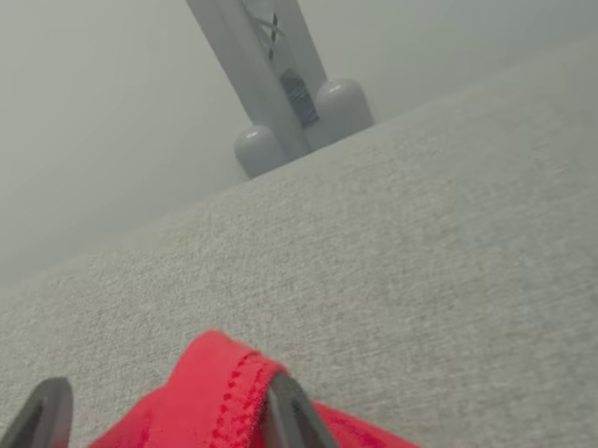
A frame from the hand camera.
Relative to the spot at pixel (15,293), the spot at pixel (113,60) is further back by two hundred fifteen millimetres.
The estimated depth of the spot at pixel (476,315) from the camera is one hundred forty-nine millimetres.
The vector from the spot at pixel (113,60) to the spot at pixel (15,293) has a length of two hundred seventy-three millimetres.
